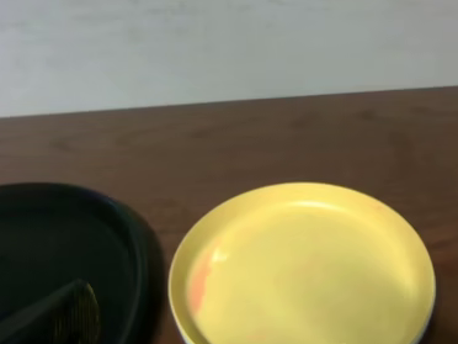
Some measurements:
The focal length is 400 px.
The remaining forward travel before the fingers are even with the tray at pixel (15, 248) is 22 cm.
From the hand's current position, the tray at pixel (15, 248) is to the left.
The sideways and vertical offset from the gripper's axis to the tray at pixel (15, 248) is 25 cm left and 15 cm down.
